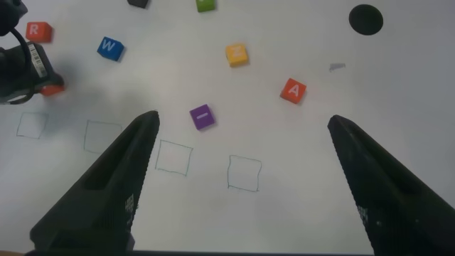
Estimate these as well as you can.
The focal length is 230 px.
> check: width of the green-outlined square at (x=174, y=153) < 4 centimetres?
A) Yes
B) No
B)
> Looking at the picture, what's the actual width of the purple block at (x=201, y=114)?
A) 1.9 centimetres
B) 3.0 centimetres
B)
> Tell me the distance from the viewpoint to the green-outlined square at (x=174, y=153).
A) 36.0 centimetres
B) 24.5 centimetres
A)
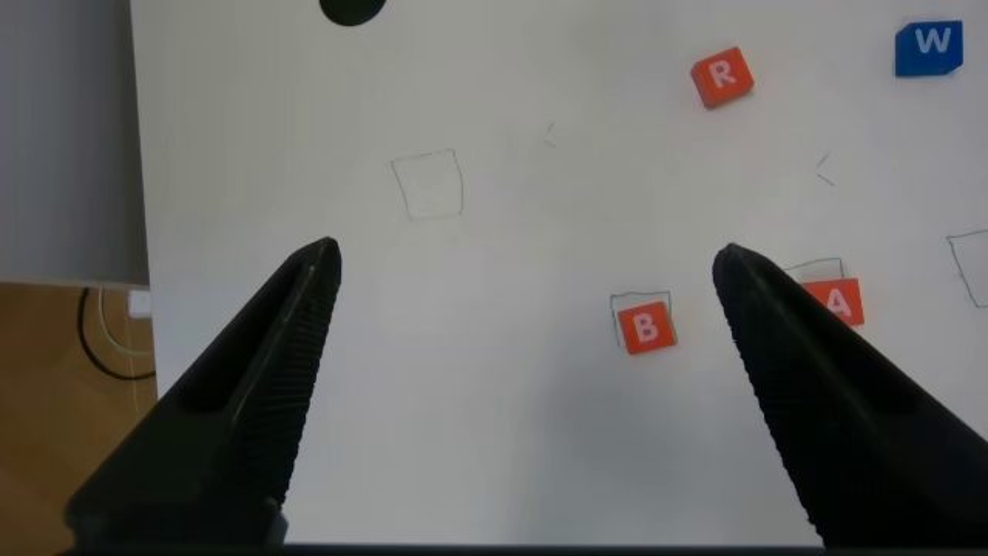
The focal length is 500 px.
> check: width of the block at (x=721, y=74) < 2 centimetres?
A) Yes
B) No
B)
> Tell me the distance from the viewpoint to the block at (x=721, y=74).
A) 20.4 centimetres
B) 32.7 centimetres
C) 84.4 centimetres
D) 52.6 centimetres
B)
